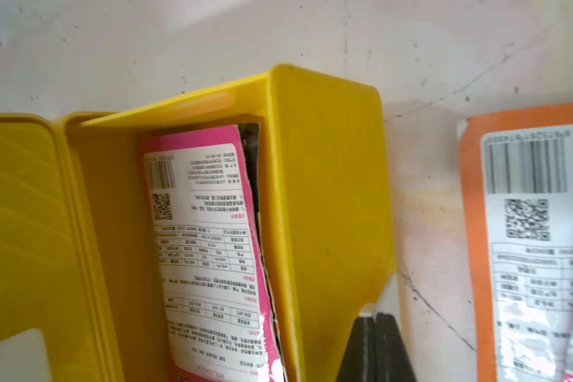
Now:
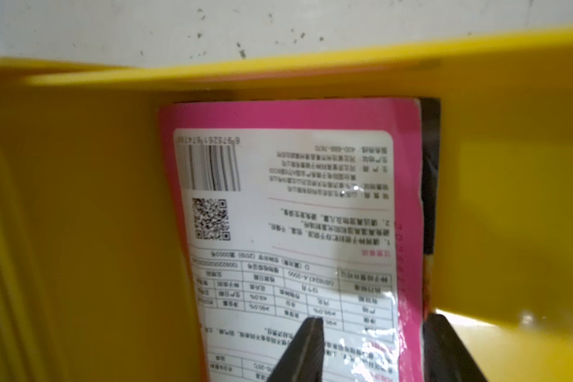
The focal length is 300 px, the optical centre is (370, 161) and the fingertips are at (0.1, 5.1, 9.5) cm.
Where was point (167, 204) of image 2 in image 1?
[142, 200]
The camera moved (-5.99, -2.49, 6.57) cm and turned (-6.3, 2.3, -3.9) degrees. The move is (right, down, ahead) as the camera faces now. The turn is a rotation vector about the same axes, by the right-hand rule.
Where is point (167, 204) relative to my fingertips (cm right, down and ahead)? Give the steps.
Match in image 1: (142, 200)
Lens distortion: small
Without the rotation = (142, 200) rotated by (6.3, -2.3, 3.9) degrees = (123, 151)
Disparity in y = 151 − 204 = -53 px
Pixels from centre = 151 − 161 = -10 px
Depth = (focal length × move down − pixels from centre × move ahead) ÷ disparity = (300 × (-2.49) − (-10) × 6.57) ÷ (-53) = (-747 − (-65.7)) ÷ (-53) = -681.3 ÷ (-53) = 12.9 cm
Right of the camera = (x − centre x) × depth ÷ focal length = (167 − 370) × 12.9 ÷ 300 = -8.7 cm
Down from the camera = (y − centre y) × depth ÷ focal length = (204 − 161) × 12.9 ÷ 300 = 1.8 cm
From the fingertips = (right, down, depth) − fingertips = (-8.7, 1.8, 12.9) − (0.1, 5.1, 9.5) = (-8.8, -3.3, 3.4) cm
Between the fingers? no
